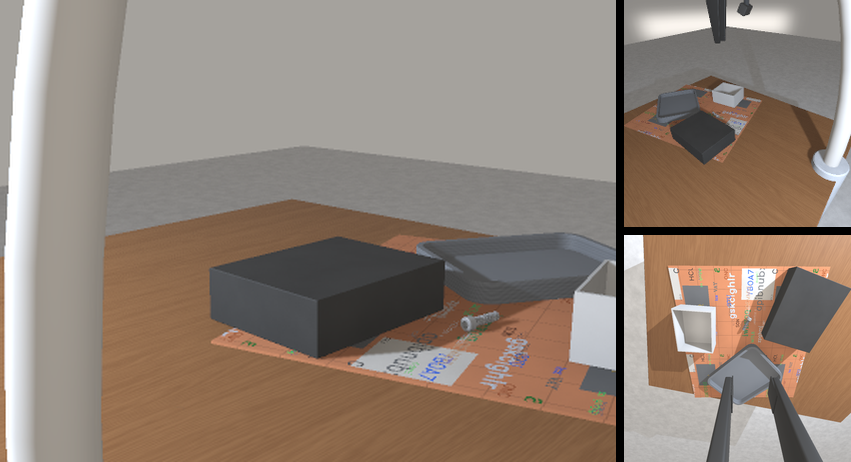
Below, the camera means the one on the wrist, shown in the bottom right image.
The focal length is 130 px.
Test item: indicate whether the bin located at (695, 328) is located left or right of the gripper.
left
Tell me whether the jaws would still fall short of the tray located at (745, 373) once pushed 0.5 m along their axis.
No
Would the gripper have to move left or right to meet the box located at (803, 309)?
right
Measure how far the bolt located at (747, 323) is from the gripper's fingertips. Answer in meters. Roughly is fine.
0.27
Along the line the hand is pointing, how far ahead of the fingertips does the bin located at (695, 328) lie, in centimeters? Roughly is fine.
27
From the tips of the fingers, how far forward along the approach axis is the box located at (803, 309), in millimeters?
228
